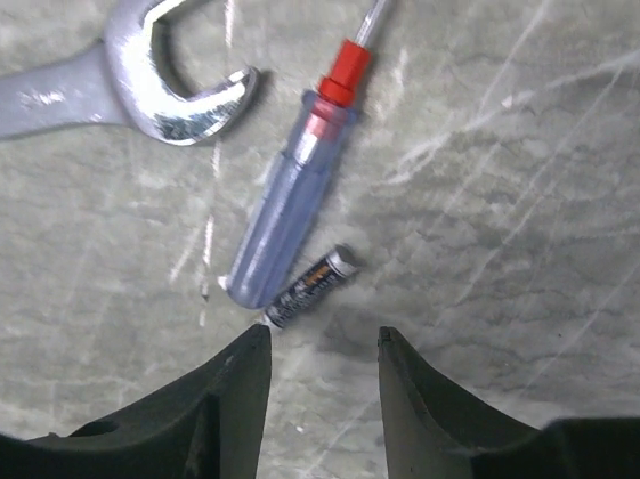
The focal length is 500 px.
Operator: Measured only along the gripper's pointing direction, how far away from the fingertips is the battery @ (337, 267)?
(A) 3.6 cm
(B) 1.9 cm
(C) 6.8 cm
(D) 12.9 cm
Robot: B
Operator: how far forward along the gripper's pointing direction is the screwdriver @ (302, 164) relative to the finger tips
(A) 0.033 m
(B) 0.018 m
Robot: A
